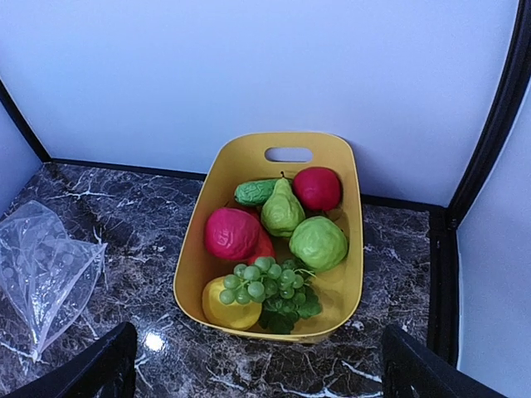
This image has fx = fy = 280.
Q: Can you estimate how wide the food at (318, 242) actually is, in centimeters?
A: 7.6 centimeters
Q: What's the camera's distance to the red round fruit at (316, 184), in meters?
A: 0.432 meters
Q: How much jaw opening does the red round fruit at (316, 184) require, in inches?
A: 3.0 inches
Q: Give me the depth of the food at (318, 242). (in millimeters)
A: 358 millimeters
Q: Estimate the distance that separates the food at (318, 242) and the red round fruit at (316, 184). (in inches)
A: 4.3 inches
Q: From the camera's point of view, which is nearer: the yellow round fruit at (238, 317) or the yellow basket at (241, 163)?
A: The yellow round fruit
